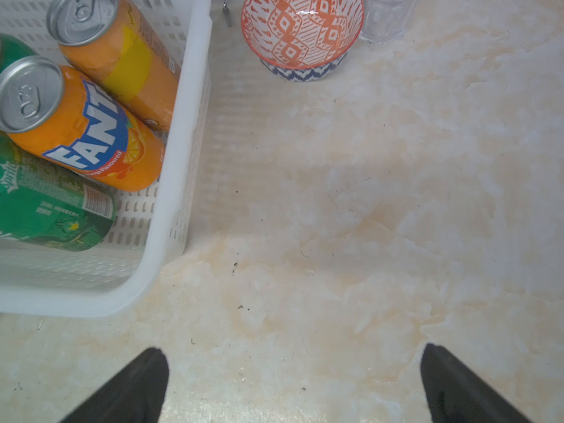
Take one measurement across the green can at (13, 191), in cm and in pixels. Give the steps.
Actual span ≈ 6.0 cm
Opposite edges: (5, 239), (22, 150)
Span in the image = √((22 - 5)² + (239 - 150)²) = 91 px
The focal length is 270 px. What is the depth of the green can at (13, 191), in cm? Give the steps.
Distance = focal length × actual span / span in the image = 270 × 6.0 / 91 = 17.8 cm
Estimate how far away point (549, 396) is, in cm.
21.1
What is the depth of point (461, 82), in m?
0.280
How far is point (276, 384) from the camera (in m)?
0.229
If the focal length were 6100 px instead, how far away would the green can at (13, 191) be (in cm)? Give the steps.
Distance = focal length × actual span / span in the image = 6100 × 6.0 / 91 = 402.2 cm
